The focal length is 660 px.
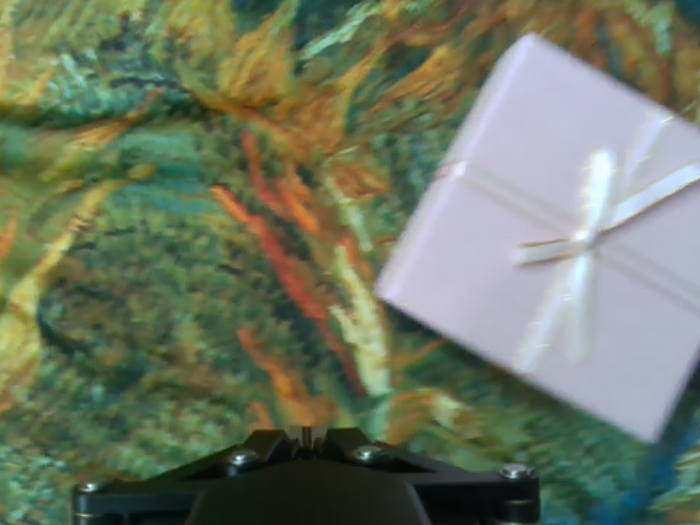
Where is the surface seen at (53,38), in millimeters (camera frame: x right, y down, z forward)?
(-171, -129, 372)

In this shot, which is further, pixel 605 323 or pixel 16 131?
pixel 16 131

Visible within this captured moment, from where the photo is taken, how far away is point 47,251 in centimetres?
37.6

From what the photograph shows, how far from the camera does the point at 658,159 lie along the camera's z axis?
331mm

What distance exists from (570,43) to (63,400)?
0.37 m

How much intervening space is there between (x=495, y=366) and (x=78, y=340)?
0.25 metres

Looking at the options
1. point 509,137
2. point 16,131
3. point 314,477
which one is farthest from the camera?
point 16,131

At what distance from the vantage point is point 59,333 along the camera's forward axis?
1.239ft

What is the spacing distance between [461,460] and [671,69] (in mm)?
267

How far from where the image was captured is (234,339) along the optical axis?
0.39 m

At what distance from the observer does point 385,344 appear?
0.40 metres

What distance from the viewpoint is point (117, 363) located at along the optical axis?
1.252 feet

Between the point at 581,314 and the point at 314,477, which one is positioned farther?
the point at 581,314

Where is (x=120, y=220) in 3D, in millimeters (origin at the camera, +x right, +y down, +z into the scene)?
(-134, -24, 380)

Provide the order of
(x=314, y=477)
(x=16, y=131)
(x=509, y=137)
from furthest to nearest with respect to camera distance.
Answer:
(x=16, y=131) → (x=509, y=137) → (x=314, y=477)

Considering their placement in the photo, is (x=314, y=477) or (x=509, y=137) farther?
(x=509, y=137)

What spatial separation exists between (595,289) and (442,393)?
0.12m

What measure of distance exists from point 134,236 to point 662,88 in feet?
1.08

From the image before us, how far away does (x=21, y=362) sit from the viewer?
1.235 feet

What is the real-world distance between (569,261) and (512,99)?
0.276ft

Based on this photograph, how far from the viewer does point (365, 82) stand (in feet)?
1.27

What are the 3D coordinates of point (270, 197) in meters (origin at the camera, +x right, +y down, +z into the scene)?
(-0.047, -0.038, 0.387)

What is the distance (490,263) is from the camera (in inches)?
12.85
